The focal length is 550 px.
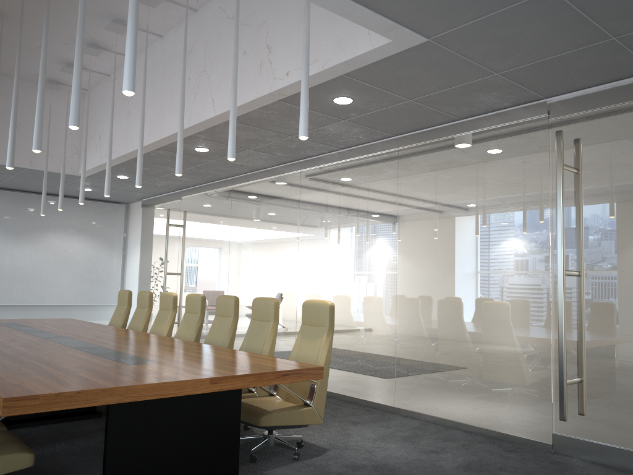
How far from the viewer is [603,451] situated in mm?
4956

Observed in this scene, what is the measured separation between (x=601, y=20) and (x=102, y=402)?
4257 mm

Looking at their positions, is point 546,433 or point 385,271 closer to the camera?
point 546,433

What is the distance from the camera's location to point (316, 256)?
26.7 ft

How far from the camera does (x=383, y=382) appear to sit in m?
6.98

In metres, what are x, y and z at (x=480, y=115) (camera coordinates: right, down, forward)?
(1.84, -1.36, 6.15)

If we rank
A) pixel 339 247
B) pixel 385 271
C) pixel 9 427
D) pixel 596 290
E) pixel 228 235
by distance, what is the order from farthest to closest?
1. pixel 228 235
2. pixel 339 247
3. pixel 385 271
4. pixel 9 427
5. pixel 596 290

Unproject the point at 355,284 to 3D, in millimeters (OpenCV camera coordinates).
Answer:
(536, 646, 7488)

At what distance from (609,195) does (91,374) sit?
467 cm

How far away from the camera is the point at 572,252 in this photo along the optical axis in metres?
5.33

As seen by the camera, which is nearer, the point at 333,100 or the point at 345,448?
the point at 345,448

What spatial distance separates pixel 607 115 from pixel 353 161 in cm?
338

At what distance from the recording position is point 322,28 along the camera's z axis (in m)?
5.03

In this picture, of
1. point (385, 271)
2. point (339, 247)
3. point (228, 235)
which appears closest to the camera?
point (385, 271)

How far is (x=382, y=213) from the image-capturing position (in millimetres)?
7222

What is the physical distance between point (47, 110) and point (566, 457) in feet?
31.4

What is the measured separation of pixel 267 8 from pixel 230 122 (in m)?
1.67

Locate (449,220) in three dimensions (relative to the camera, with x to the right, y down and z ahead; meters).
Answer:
(1.56, -0.20, 6.40)

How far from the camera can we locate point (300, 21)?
5.28 metres

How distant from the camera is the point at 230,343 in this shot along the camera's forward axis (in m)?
6.40

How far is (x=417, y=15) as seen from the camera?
3.95 m

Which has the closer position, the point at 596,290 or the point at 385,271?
the point at 596,290

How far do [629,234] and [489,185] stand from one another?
153cm
